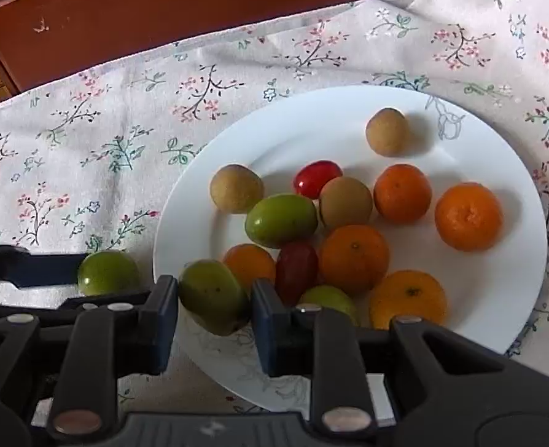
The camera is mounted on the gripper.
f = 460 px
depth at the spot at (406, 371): 8 cm.
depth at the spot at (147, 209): 28 cm.
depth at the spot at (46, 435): 5 cm.
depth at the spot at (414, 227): 23 cm.
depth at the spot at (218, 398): 20 cm.
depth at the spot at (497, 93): 28 cm.
